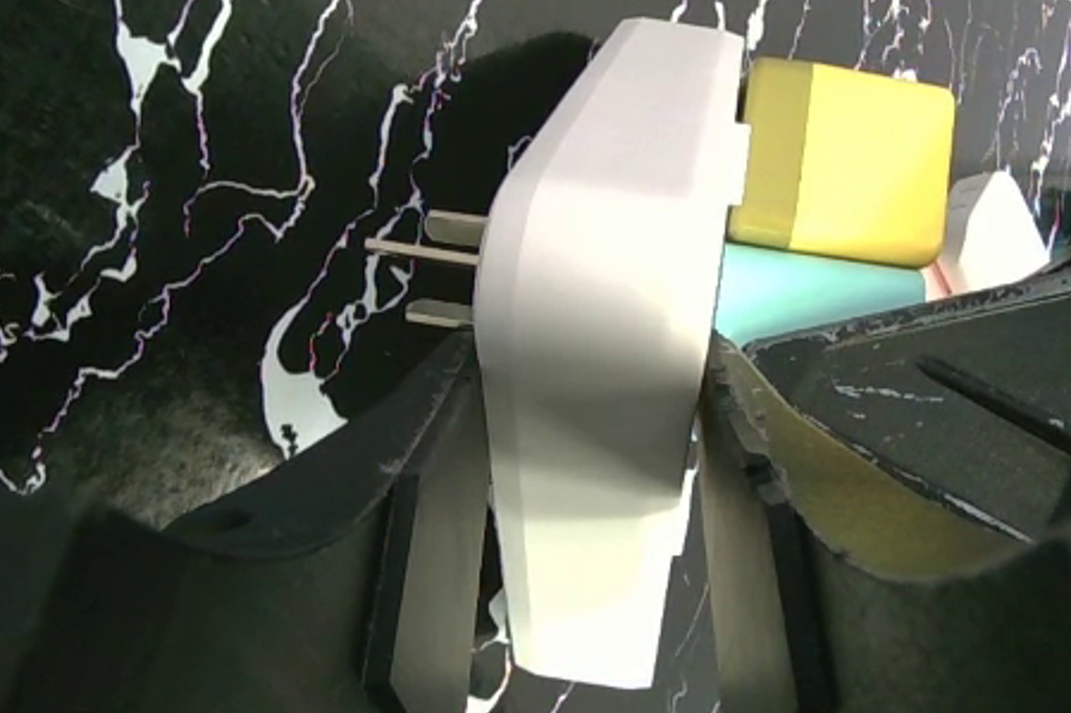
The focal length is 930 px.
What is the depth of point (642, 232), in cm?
12.0
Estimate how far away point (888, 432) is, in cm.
17.1
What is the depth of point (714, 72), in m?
0.177
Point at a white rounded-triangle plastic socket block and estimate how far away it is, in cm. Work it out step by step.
Location: (607, 222)
Edge pixels: (474, 326), (705, 366)
Span in the image = sqrt((705 - 474)**2 + (366 - 326)**2) = 234 px
Physical span ~ 3.2 cm
Depth = focal length * physical span / span in the image = 930 * 3.2 / 234 = 12.7 cm
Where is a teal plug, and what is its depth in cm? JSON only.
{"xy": [776, 294], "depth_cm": 19.0}
